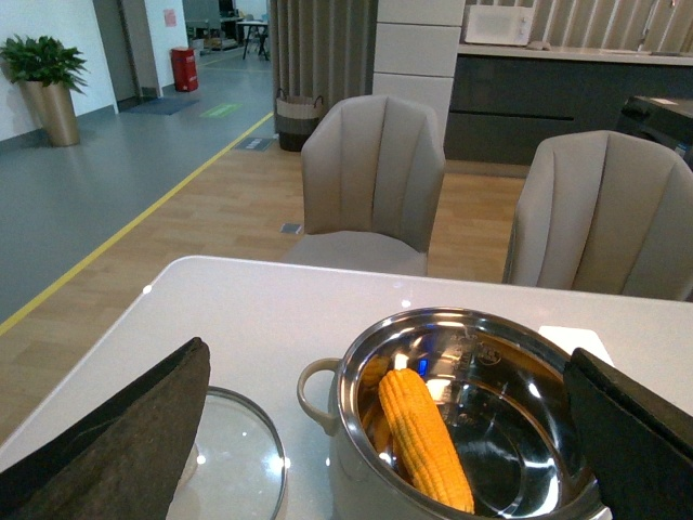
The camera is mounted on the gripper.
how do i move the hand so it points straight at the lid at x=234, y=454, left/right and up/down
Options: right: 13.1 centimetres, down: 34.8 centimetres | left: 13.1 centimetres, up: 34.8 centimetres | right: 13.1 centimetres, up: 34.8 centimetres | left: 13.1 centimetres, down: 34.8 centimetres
left: 13.1 centimetres, down: 34.8 centimetres
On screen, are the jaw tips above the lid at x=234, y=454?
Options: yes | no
yes
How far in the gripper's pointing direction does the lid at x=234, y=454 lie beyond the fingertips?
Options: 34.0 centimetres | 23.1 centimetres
23.1 centimetres
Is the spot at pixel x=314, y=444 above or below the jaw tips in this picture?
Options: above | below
below
